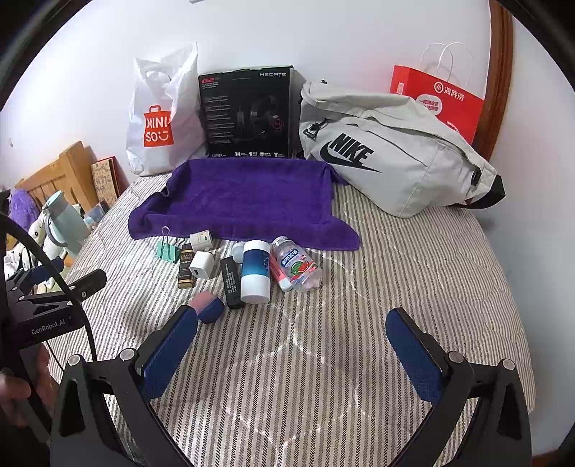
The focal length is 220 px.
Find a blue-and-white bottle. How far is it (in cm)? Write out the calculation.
Position in the image: (255, 271)
Opposite edges: (255, 303), (257, 240)
Span in the image = √((257 - 255)² + (303 - 240)²) = 63 px
Actual span ≈ 7.8 cm
Distance = focal length · actual span / span in the image = 220 · 7.8 / 63 = 27.2 cm
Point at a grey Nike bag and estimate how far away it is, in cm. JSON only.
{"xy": [392, 157], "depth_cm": 32.4}
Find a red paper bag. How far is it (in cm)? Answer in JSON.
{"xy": [438, 101], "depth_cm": 33.3}
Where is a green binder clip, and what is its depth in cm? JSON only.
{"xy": [168, 251], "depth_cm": 30.5}
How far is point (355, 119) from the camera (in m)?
0.376
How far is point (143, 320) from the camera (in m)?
0.237
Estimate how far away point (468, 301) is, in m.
0.257
